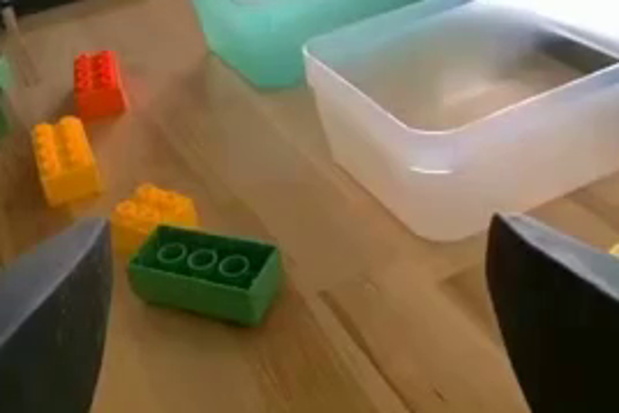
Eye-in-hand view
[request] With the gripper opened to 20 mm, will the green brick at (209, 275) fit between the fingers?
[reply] Nope.
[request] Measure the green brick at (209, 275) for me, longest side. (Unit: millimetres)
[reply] 66 mm.
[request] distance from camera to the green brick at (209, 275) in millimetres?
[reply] 329 mm.
